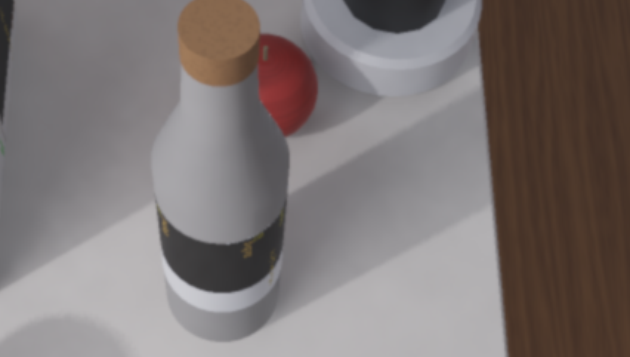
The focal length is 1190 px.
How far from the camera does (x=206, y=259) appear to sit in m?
0.54

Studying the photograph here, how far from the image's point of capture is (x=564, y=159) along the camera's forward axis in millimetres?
1620

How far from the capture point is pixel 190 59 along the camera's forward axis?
434 millimetres

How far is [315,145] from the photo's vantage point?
0.68m

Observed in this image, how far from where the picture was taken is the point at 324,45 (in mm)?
687

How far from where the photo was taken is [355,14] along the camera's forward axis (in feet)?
2.24

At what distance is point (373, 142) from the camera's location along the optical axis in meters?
0.69

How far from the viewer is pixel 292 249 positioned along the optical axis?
64.9 centimetres
